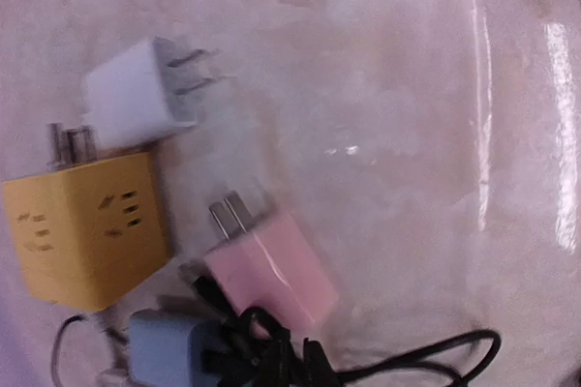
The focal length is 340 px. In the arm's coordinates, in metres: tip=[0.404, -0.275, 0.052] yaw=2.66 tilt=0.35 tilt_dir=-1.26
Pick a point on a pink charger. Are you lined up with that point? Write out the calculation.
Pink charger: pixel (266, 267)
Where the gripper would land: (322, 278)
Gap right in the picture ≈ -0.020 m
Gap up in the picture ≈ 0.010 m
Picture right, in the arm's axes = (cos(yaw), sin(yaw)) = (cos(2.66), sin(2.66)) = (-0.886, 0.463)
Picture up, in the arm's axes = (-sin(yaw), cos(yaw)) = (-0.463, -0.886)
Move = gap right · picture right + gap up · picture up = -0.020 · (-0.886, 0.463) + 0.010 · (-0.463, -0.886) = (0.013, -0.018) m
New position = tip + move = (0.404, -0.275) + (0.013, -0.018) = (0.417, -0.293) m
Distance to move = √(0.013² + (-0.018)²) = 0.022 m
Lined up (within 0.02 m)? 0.022 ≥ 0.02, so no
